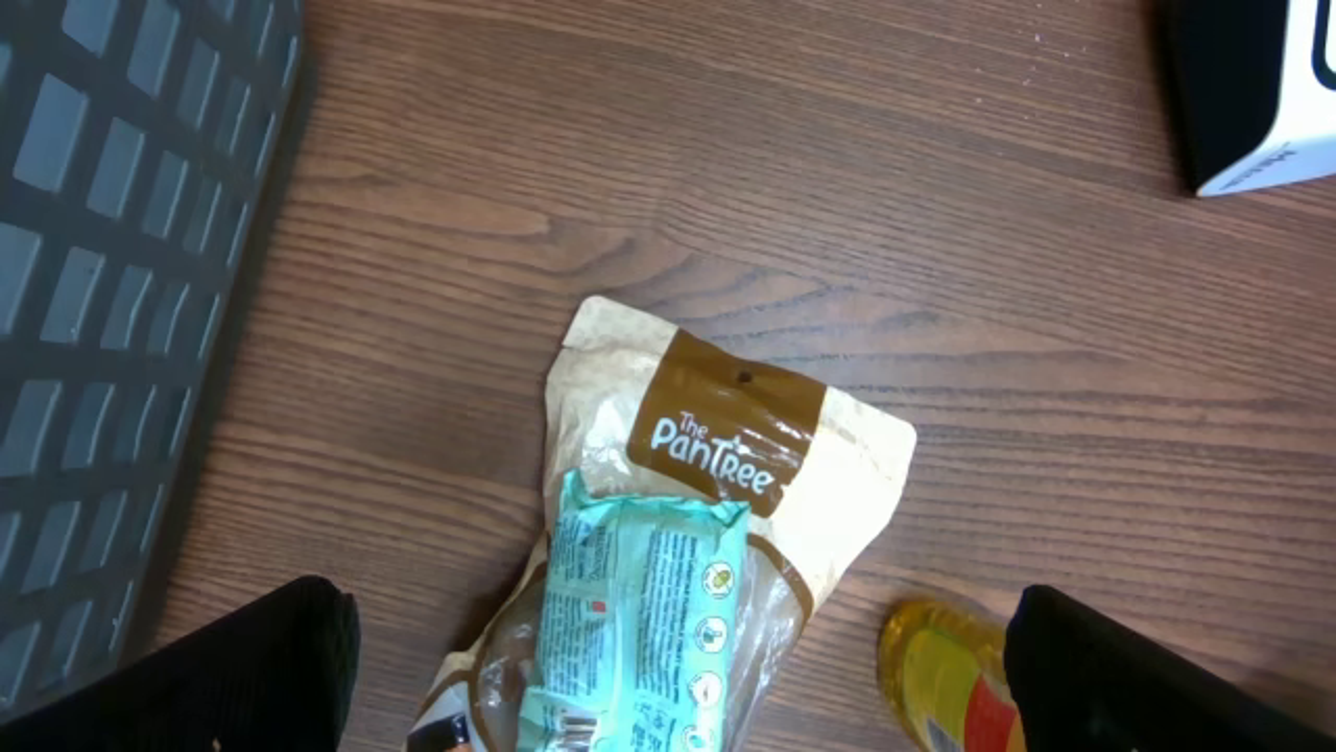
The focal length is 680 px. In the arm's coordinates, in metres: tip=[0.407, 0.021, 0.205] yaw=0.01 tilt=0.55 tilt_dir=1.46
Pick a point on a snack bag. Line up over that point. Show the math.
Snack bag: pixel (683, 420)
Where the gripper would land: (634, 508)
Gap right in the image: about 0.019 m
Gap up in the image: about 0.033 m
Image right, in the arm's axes = (cos(yaw), sin(yaw)) = (cos(0.01), sin(0.01)) = (1.000, 0.010)
Image up, in the arm's axes = (-sin(yaw), cos(yaw)) = (-0.010, 1.000)
Move = gap right * image right + gap up * image up = 0.019 * (1.000, 0.010) + 0.033 * (-0.010, 1.000) = (0.019, 0.033) m
Goal = tip + move = (0.407, 0.021) + (0.019, 0.033) = (0.426, 0.054) m
Distance to move = sqrt(0.019^2 + 0.033^2) = 0.038 m
Already lined up (within 0.02 m)? 0.038 >= 0.02, so no
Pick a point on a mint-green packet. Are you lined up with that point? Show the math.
Mint-green packet: pixel (629, 682)
Where the gripper would land: (634, 508)
Gap right in the image: about -0.001 m
Gap up in the image: about -0.062 m
Image right, in the arm's axes = (cos(yaw), sin(yaw)) = (cos(0.01), sin(0.01)) = (1.000, 0.010)
Image up, in the arm's axes = (-sin(yaw), cos(yaw)) = (-0.010, 1.000)
Move = gap right * image right + gap up * image up = -0.001 * (1.000, 0.010) + (-0.062) * (-0.010, 1.000) = (0.000, -0.062) m
Goal = tip + move = (0.407, 0.021) + (0.000, -0.062) = (0.407, -0.041) m
Distance to move = sqrt(0.000^2 + (-0.062)^2) = 0.062 m
Lined up (within 0.02 m)? 0.062 >= 0.02, so no
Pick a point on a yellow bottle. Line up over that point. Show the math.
Yellow bottle: pixel (940, 650)
Where the gripper would land: (634, 508)
Gap right in the image: about 0.120 m
Gap up in the image: about -0.055 m
Image right, in the arm's axes = (cos(yaw), sin(yaw)) = (cos(0.01), sin(0.01)) = (1.000, 0.010)
Image up, in the arm's axes = (-sin(yaw), cos(yaw)) = (-0.010, 1.000)
Move = gap right * image right + gap up * image up = 0.120 * (1.000, 0.010) + (-0.055) * (-0.010, 1.000) = (0.121, -0.054) m
Goal = tip + move = (0.407, 0.021) + (0.121, -0.054) = (0.528, -0.033) m
Distance to move = sqrt(0.121^2 + (-0.054)^2) = 0.133 m
Already lined up (within 0.02 m)? 0.133 >= 0.02, so no
